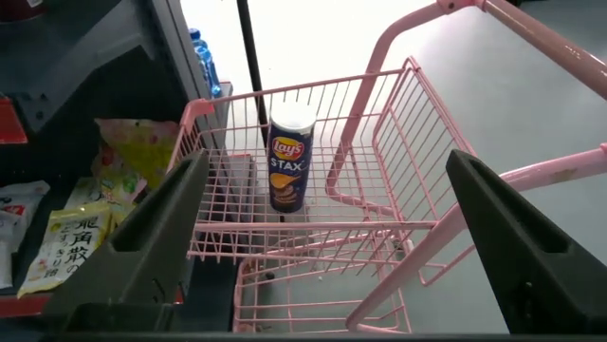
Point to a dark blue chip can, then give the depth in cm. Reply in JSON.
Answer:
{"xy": [288, 156], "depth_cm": 42.4}

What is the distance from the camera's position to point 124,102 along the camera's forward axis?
0.546m

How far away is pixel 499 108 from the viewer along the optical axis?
1.648m

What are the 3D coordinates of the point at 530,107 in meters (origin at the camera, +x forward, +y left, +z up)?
(1.643, -1.222, 0.335)

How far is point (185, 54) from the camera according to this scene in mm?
552

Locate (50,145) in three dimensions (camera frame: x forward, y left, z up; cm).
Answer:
(61.3, 50.5, 4.9)

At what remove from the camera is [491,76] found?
186.7cm

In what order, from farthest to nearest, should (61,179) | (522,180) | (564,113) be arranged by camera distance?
(564,113) → (61,179) → (522,180)

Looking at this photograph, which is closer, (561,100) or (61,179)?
(61,179)

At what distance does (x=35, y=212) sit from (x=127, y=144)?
11.00 inches

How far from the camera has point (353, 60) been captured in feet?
6.715

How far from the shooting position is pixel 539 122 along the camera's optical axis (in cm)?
156.5

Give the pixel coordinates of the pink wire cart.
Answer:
(380,123)

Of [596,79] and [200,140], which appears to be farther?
[200,140]

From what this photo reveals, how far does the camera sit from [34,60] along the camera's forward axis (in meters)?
0.287

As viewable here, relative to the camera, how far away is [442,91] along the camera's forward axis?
1771 millimetres

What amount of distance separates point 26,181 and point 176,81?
1.513 feet

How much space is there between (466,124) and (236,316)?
4.597ft

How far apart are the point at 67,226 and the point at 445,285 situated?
1.011 meters
